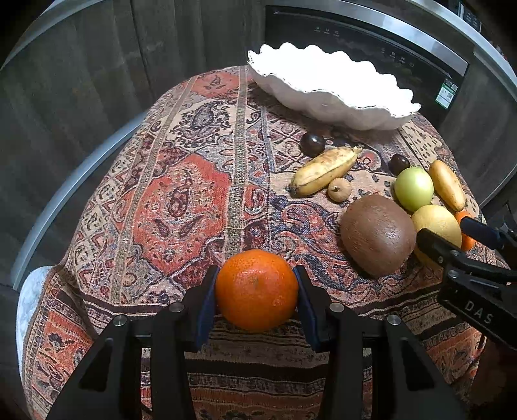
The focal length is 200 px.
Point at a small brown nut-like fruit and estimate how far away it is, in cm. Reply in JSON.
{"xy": [340, 188], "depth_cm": 16.4}
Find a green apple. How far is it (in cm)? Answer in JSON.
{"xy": [413, 183], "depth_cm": 15.1}
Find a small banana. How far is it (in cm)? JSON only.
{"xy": [332, 163], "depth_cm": 17.1}
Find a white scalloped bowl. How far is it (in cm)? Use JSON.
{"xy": [338, 86], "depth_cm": 30.2}
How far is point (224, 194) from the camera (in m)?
0.177
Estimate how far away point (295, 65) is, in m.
0.301
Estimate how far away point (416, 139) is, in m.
0.245
